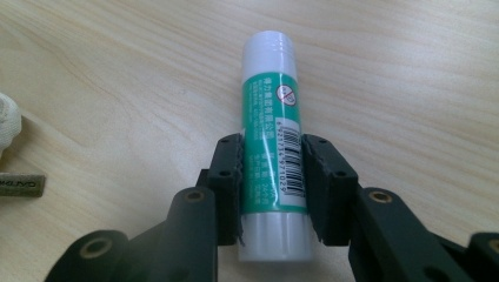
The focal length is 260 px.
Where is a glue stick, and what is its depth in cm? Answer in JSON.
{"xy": [275, 229], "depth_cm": 7.9}
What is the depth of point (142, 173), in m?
0.117
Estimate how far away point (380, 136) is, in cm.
12.4
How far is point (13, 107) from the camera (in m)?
0.115
